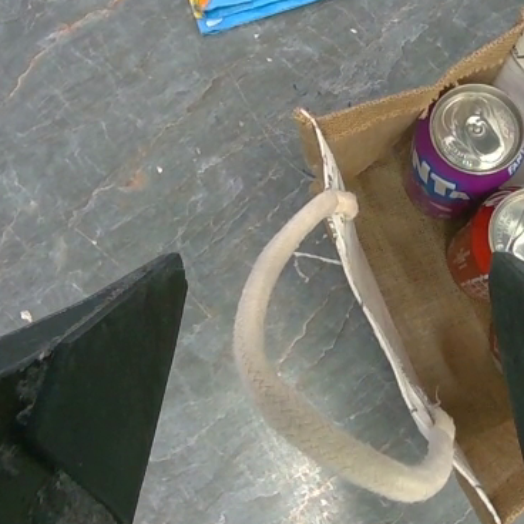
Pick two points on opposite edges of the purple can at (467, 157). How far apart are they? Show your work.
Physical size ≈ 5.8 cm
Edge pixels: (431, 109), (493, 191)
Size in the image = √((493 − 431)² + (191 − 109)²) = 103 px
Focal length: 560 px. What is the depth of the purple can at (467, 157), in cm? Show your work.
Depth = focal length × physical size / size in the image = 560 × 5.8 / 103 = 31.5 cm
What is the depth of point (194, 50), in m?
0.453
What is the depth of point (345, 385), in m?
0.390
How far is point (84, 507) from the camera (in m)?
0.091
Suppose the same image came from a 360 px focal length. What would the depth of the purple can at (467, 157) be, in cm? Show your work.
Depth = focal length × physical size / size in the image = 360 × 5.8 / 103 = 20.3 cm
